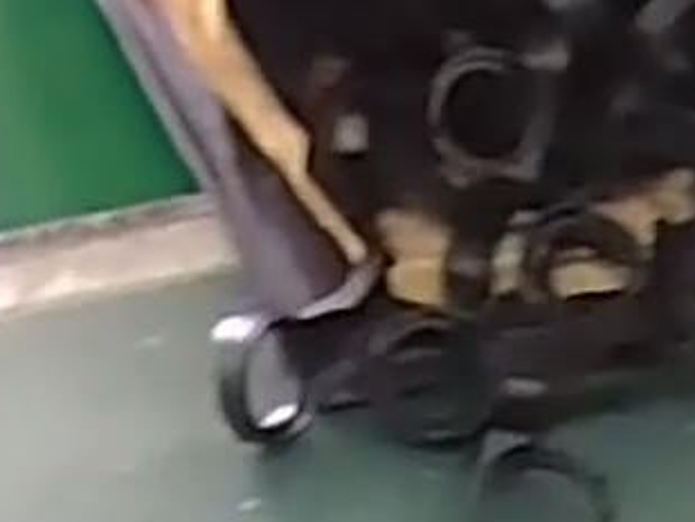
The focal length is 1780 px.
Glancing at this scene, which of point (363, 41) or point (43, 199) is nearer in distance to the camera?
point (363, 41)

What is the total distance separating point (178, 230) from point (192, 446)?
100 millimetres

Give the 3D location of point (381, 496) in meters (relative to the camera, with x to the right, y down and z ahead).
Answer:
(0.010, 0.073, 0.556)

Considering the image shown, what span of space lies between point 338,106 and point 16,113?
0.22 meters

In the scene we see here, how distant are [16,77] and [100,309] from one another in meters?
0.22

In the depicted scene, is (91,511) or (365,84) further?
(365,84)

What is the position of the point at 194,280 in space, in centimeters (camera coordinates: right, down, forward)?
(-5.3, 0.7, 61.6)

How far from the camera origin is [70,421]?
0.57 meters

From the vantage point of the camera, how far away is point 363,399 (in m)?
0.57

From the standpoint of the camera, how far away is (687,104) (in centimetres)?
63.2

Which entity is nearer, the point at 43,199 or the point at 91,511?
the point at 91,511

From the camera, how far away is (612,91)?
61.0 cm

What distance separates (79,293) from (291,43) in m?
0.11

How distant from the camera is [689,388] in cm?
61.2

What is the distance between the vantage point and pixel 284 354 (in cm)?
57.0

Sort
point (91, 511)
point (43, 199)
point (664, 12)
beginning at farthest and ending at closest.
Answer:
point (43, 199) → point (664, 12) → point (91, 511)

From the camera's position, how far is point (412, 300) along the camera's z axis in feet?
1.92

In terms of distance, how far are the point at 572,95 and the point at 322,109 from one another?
84 mm

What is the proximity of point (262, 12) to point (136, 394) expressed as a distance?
0.13 metres

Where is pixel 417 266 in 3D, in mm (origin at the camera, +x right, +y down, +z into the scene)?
(23, 2, 602)

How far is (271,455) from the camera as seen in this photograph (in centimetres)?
56.4

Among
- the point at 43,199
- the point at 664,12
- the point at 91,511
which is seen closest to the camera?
the point at 91,511

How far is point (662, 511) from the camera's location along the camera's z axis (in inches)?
22.47
